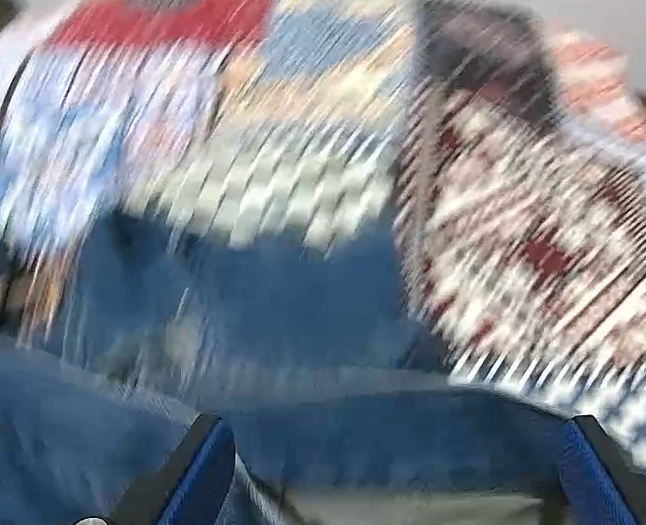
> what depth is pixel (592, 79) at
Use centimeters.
approx. 48.0 cm
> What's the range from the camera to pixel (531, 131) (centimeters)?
approx. 40.0 cm
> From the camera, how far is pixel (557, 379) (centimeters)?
approx. 26.8 cm
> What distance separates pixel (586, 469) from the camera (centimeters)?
approx. 8.7 cm
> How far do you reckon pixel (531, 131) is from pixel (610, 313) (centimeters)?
approx. 17.5 cm
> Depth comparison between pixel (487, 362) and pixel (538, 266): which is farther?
pixel (538, 266)
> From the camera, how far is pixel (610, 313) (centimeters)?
approx. 29.9 cm
